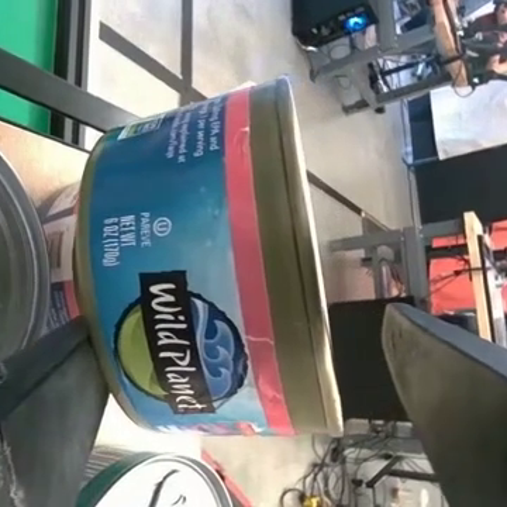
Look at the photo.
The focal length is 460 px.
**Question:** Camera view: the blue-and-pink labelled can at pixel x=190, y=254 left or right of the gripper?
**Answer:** Left

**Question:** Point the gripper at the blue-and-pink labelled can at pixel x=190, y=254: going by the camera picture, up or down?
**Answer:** Up

